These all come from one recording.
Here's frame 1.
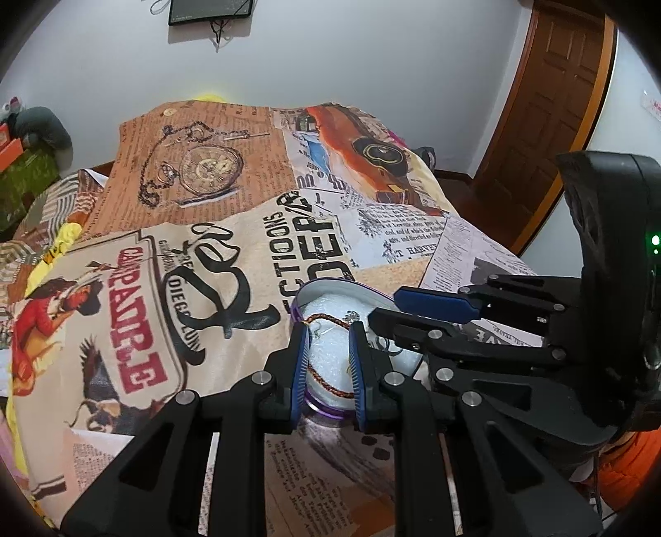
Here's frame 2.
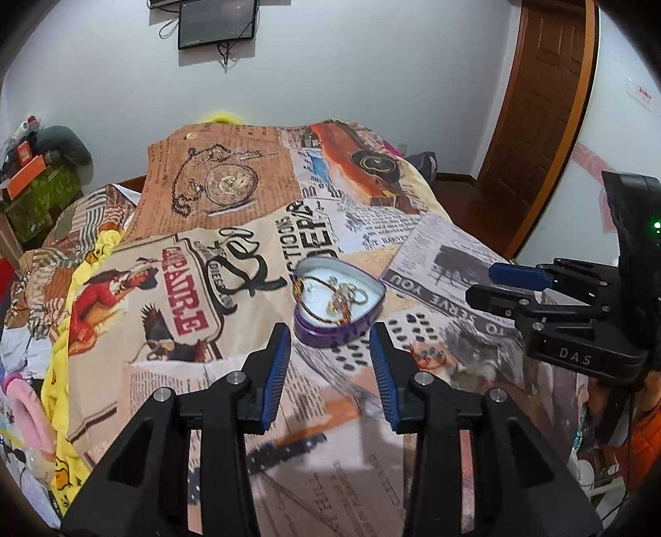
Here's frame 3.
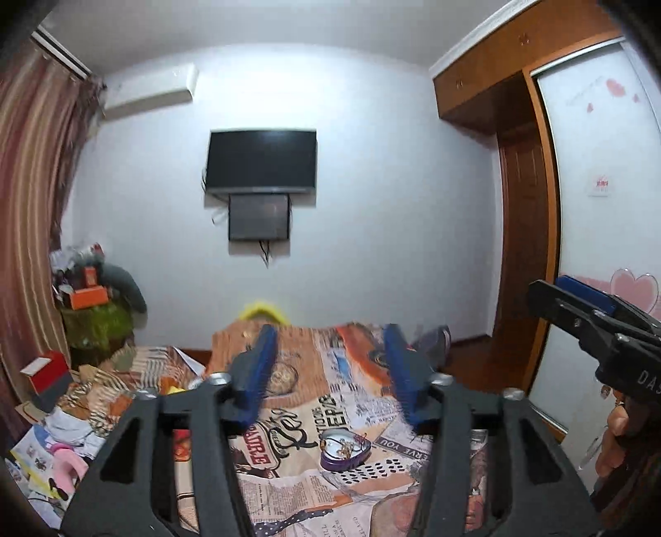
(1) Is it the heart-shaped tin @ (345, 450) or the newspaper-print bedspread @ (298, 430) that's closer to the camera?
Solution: the heart-shaped tin
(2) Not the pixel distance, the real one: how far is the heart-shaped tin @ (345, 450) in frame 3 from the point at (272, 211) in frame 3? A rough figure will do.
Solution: about 140 cm
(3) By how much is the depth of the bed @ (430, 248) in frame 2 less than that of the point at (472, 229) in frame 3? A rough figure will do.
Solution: 158 cm
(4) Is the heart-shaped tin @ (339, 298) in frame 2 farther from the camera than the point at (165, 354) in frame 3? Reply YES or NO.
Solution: NO
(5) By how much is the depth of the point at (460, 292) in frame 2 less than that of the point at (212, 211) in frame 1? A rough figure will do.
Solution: 8 cm
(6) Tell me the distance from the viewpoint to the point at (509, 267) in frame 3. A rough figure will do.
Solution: about 186 cm
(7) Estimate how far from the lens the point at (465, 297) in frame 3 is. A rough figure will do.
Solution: about 202 cm
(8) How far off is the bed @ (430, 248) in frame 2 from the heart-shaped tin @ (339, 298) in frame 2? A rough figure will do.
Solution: about 19 cm
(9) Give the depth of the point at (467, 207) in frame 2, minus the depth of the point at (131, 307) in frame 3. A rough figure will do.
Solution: 37 cm
